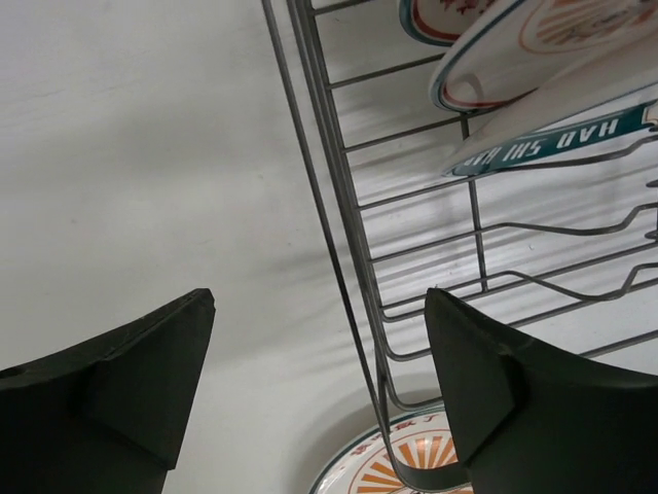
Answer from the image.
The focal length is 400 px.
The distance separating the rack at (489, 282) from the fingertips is 15.4 cm.
